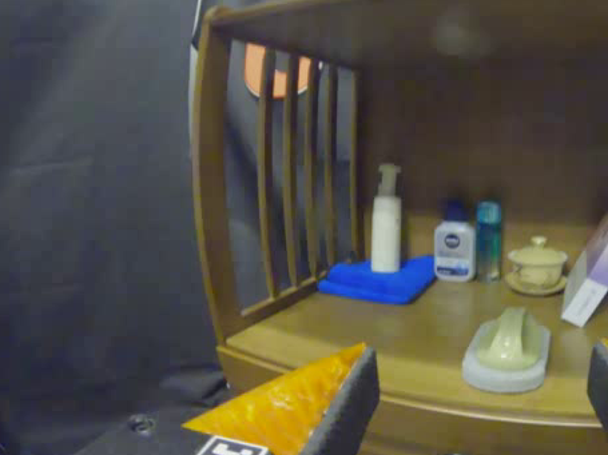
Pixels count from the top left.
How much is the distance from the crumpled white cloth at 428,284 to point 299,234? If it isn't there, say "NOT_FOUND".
NOT_FOUND
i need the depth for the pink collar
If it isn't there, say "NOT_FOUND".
NOT_FOUND
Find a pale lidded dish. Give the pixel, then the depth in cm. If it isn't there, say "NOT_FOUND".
537,270, 50.3 centimeters
